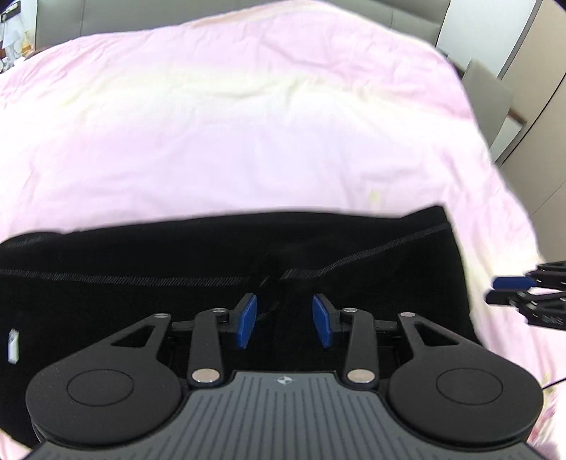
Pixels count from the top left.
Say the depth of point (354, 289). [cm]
Somewhere near 23 centimetres.
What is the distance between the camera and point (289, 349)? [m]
Approximately 0.21 metres.
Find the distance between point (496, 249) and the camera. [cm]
Approximately 39 centimetres.
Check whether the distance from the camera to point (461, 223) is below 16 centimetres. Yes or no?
no
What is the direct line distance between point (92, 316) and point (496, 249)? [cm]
Close to 63 centimetres.
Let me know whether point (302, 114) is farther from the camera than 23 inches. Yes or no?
no
